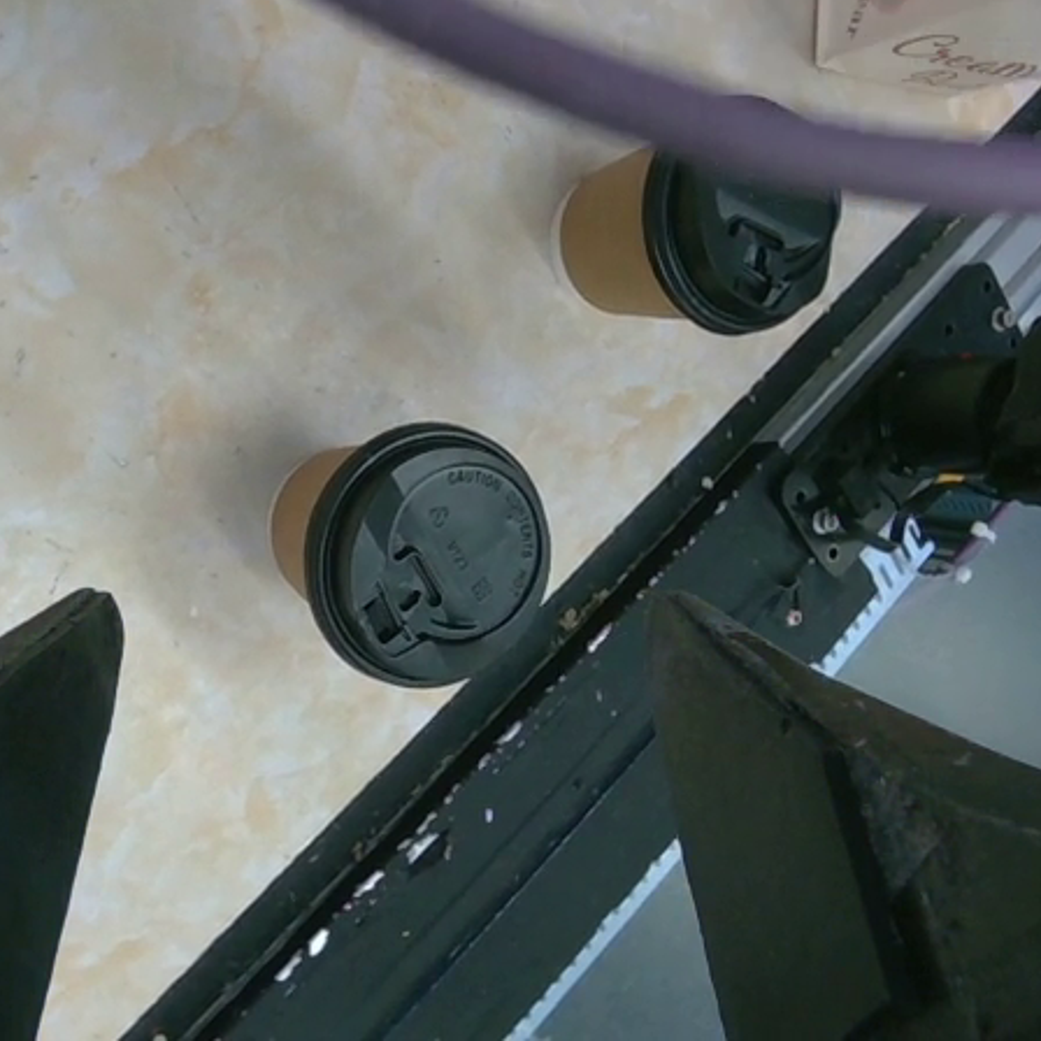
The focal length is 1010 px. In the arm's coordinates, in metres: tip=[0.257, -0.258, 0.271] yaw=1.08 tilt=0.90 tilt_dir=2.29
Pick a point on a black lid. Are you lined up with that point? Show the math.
Black lid: pixel (426, 523)
Where the gripper would land if lowered straight down: (108, 507)
Offset right in the picture ~ 0.087 m
Offset up in the picture ~ -0.002 m
Picture right, in the arm's axes = (cos(yaw), sin(yaw)) = (cos(1.08), sin(1.08)) = (0.471, 0.882)
Picture up, in the arm's axes = (-sin(yaw), cos(yaw)) = (-0.882, 0.471)
Move = offset right * picture right + offset up * picture up = 0.087 * (0.471, 0.882) + (-0.002) * (-0.882, 0.471) = (0.043, 0.076) m
New position = tip + move = (0.257, -0.258) + (0.043, 0.076) = (0.300, -0.182) m
Length of the move = sqrt(0.043**2 + 0.076**2) = 0.087 m
Lined up (within 0.02 m)? 0.087 >= 0.02, so no
